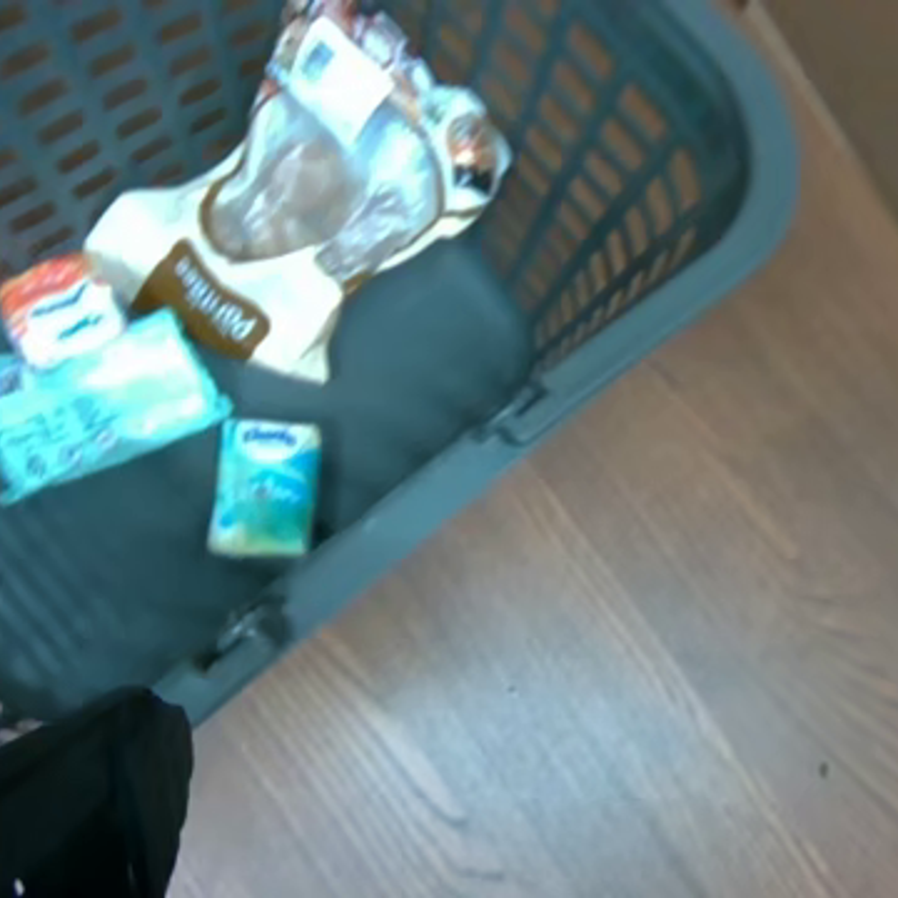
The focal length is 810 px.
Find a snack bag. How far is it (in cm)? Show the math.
Position in the image: (365, 170)
Edges: (187, 330), (422, 66)
Size in pixels = √((422 - 187)² + (330 - 66)²) = 353 px
Actual size ≈ 19.4 cm
Depth = focal length × actual size / size in pixels = 810 × 19.4 / 353 = 44.5 cm
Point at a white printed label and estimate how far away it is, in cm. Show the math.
Position in the image: (342, 83)
Edges: (302, 49), (371, 114)
Size in pixels = √((371 - 302)² + (114 - 49)²) = 95 px
Actual size ≈ 4.7 cm
Depth = focal length × actual size / size in pixels = 810 × 4.7 / 95 = 40.1 cm
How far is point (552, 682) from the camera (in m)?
0.512
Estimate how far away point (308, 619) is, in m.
0.232
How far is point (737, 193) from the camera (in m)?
0.304
